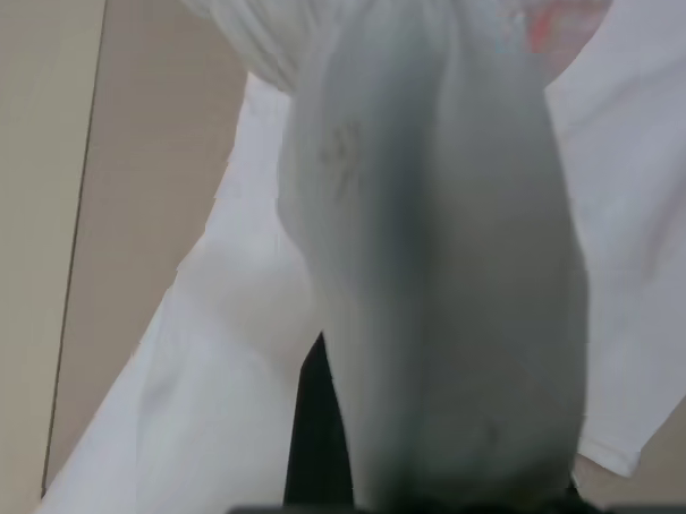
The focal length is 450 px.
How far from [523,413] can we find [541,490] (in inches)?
0.61

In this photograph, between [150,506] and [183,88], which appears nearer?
[150,506]

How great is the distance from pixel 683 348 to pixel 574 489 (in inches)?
5.82

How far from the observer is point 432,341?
8.6 centimetres

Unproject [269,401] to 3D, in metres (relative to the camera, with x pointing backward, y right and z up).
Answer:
(-0.194, -0.032, -0.062)

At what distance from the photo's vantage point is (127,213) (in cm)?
23.8

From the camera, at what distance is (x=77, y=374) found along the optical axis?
21.8cm

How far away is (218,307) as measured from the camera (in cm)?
21.1

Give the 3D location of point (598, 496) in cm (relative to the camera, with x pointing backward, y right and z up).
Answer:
(-16.4, 9.5, -8.9)

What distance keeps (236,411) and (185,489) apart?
0.04 m

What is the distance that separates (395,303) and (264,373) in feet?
0.39

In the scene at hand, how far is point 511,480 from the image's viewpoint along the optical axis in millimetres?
64

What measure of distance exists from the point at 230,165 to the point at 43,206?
121 millimetres

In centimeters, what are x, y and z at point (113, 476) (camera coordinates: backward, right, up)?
(-20.1, -10.2, -9.8)

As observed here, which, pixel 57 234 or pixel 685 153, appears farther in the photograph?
pixel 57 234

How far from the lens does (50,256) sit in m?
0.24

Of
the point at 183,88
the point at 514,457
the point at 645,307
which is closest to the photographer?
the point at 514,457

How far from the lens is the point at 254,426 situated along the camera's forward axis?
0.19 m

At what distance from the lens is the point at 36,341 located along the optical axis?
22.5 centimetres

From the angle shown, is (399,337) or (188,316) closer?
(399,337)

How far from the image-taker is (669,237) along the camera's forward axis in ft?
0.60

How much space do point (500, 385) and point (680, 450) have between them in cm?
13.5

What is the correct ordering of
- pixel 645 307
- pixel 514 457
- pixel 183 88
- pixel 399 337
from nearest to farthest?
1. pixel 514 457
2. pixel 399 337
3. pixel 645 307
4. pixel 183 88
